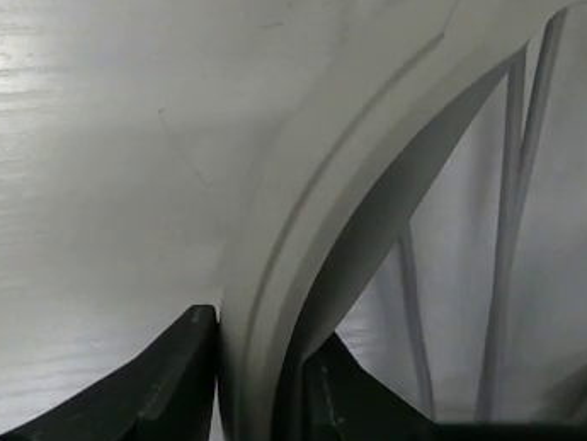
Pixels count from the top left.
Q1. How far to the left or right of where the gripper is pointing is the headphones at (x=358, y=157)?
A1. Roughly 0.7 inches to the right.

